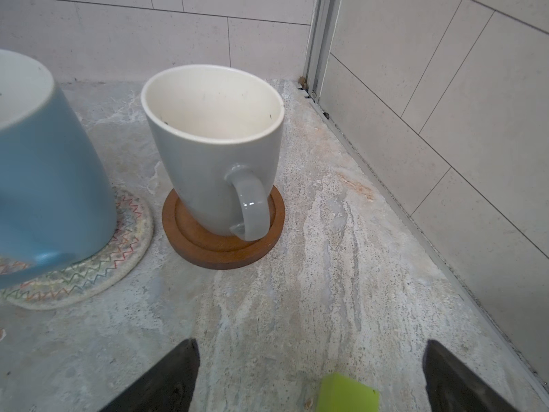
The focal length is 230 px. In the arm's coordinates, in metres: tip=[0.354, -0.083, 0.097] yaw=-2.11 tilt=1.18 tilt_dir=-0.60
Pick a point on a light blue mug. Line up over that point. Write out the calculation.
Light blue mug: at (50, 195)
Where the gripper would land: (287, 383)
Error right in the picture ≈ -0.137 m
Error up in the picture ≈ 0.062 m
Picture right, in the arm's axes = (cos(yaw), sin(yaw)) = (cos(-2.11), sin(-2.11)) = (-0.513, -0.858)
Picture up, in the arm's axes = (-sin(yaw), cos(yaw)) = (0.858, -0.513)
Move = error right × picture right + error up × picture up = -0.137 × (-0.513, -0.858) + 0.062 × (0.858, -0.513) = (0.123, 0.086) m
New position = tip + move = (0.354, -0.083) + (0.123, 0.086) = (0.477, 0.003) m
Distance to move = √(0.123² + 0.086²) = 0.150 m
Already lined up (within 0.02 m)? 0.150 ≥ 0.02, so no
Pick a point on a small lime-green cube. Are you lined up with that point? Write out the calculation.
Small lime-green cube: at (345, 395)
Where the gripper would land: (287, 383)
Error right in the picture ≈ 0.032 m
Error up in the picture ≈ -0.009 m
Picture right, in the arm's axes = (cos(yaw), sin(yaw)) = (cos(-2.11), sin(-2.11)) = (-0.513, -0.858)
Picture up, in the arm's axes = (-sin(yaw), cos(yaw)) = (0.858, -0.513)
Move = error right × picture right + error up × picture up = 0.032 × (-0.513, -0.858) + (-0.009) × (0.858, -0.513) = (-0.024, -0.023) m
New position = tip + move = (0.354, -0.083) + (-0.024, -0.023) = (0.330, -0.106) m
Distance to move = √((-0.024)² + (-0.023)²) = 0.033 m
Lined up (within 0.02 m)? 0.033 ≥ 0.02, so no
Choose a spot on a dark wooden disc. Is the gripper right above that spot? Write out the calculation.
Dark wooden disc: at (210, 251)
Where the gripper would land: (287, 383)
Error right in the picture ≈ -0.070 m
Error up in the picture ≈ 0.079 m
Picture right, in the arm's axes = (cos(yaw), sin(yaw)) = (cos(-2.11), sin(-2.11)) = (-0.513, -0.858)
Picture up, in the arm's axes = (-sin(yaw), cos(yaw)) = (0.858, -0.513)
Move = error right × picture right + error up × picture up = -0.070 × (-0.513, -0.858) + 0.079 × (0.858, -0.513) = (0.104, 0.020) m
New position = tip + move = (0.354, -0.083) + (0.104, 0.020) = (0.458, -0.063) m
Distance to move = √(0.104² + 0.020²) = 0.106 m
Lined up (within 0.02 m)? 0.106 ≥ 0.02, so no
